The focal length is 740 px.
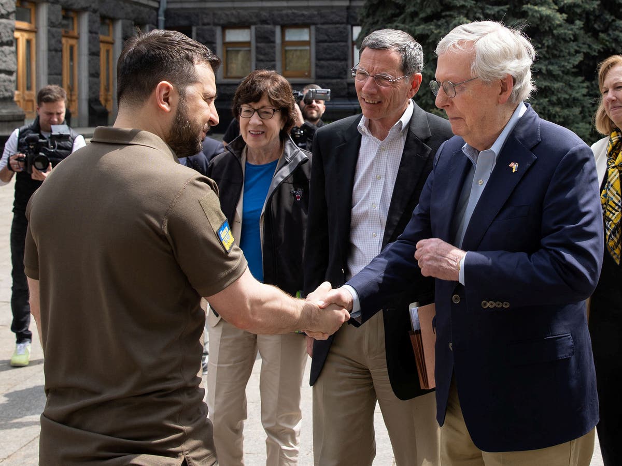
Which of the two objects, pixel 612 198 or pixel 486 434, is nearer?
pixel 486 434

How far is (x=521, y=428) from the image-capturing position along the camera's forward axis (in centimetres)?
248

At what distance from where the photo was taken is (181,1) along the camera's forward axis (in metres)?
24.3

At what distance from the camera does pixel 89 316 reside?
209 centimetres

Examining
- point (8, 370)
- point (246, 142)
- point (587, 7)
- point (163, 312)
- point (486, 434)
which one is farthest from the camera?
point (587, 7)

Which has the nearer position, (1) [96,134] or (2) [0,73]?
(1) [96,134]

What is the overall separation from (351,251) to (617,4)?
11889 millimetres

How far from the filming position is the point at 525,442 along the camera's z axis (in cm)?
248

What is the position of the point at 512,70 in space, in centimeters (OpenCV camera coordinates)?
(70, -56, 255)

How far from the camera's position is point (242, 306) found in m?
2.24

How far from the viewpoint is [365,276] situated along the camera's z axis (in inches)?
122

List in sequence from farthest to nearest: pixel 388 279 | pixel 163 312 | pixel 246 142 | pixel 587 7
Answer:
pixel 587 7, pixel 246 142, pixel 388 279, pixel 163 312

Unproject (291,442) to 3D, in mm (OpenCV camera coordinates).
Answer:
(-103, 1116, 3938)

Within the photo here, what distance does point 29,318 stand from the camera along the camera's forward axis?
6.14 meters

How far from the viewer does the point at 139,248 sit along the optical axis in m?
2.05

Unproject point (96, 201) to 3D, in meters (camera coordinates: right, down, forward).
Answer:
(-0.60, -0.09, 2.06)

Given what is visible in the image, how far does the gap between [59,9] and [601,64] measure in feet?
56.1

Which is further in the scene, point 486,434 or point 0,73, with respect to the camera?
point 0,73

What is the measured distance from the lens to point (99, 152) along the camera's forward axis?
85.0 inches

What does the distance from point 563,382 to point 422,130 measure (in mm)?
1423

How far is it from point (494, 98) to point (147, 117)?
1190 millimetres

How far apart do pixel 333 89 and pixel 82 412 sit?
2159 centimetres

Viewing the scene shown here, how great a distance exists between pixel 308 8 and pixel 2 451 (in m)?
21.3
